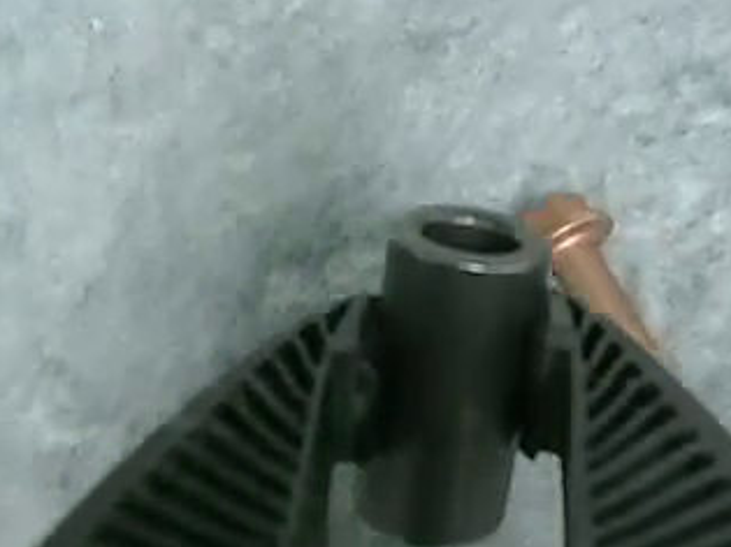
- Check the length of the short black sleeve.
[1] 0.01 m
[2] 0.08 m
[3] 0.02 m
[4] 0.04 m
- 4
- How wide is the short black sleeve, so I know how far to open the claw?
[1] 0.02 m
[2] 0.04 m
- 1
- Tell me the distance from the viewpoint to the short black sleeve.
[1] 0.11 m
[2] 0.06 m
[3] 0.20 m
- 1
